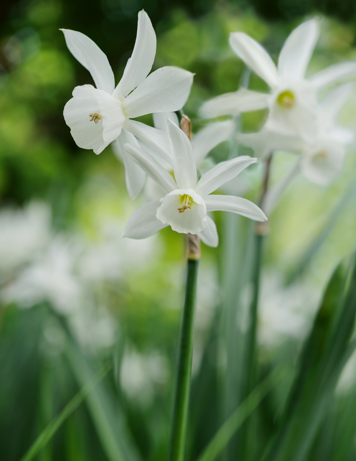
longest side of the white narcissus flower at (x=124, y=98)	7.5 centimeters
the white narcissus flower at (x=124, y=98) distance from viewpoint	22.4 centimeters
